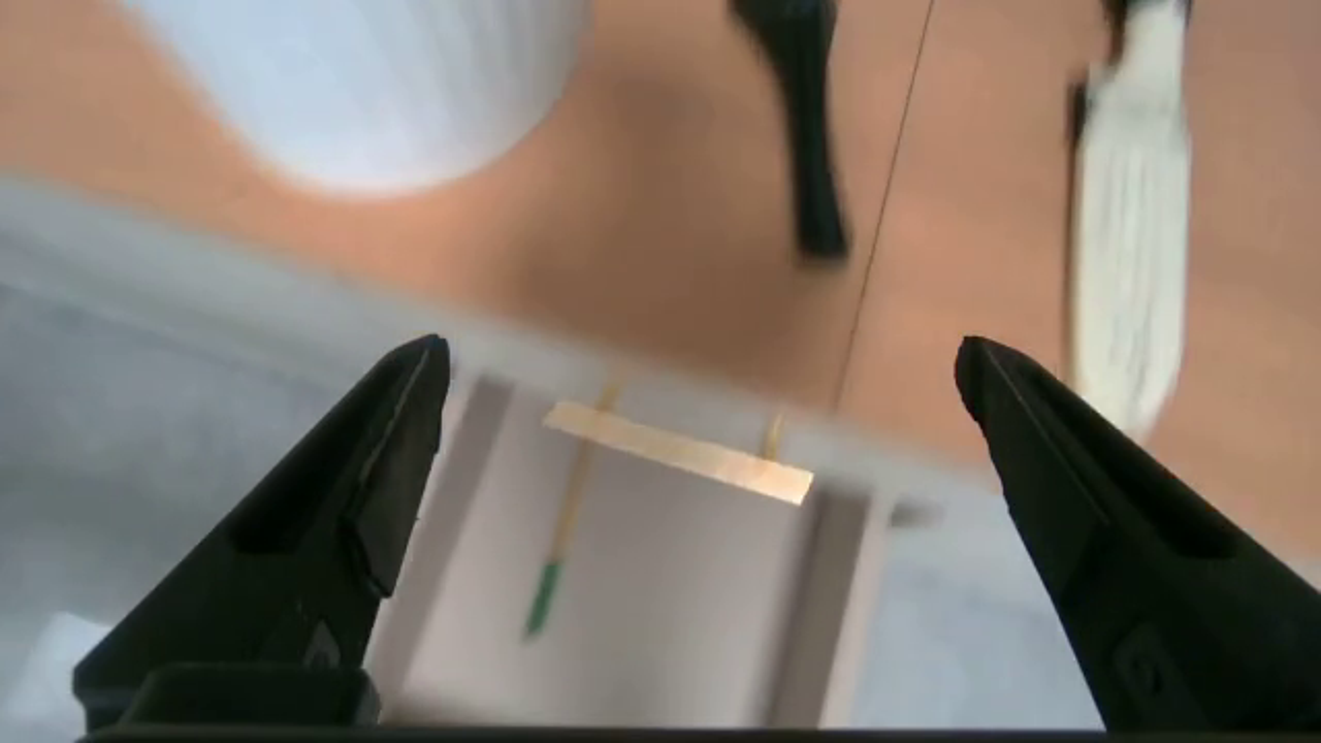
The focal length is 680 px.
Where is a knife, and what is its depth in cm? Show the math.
Pixel: (1134, 228)
Endpoints: (1069, 218), (1187, 221)
Span in the image = √((1187 - 1069)² + (221 - 218)²) = 118 px
Physical span ≈ 5.0 cm
Distance from the camera = focal length · physical span / span in the image = 680 · 5.0 / 118 = 28.8 cm
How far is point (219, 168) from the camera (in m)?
0.265
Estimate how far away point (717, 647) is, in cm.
58.5
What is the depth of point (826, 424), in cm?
25.1
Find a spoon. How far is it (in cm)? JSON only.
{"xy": [803, 124], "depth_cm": 26.8}
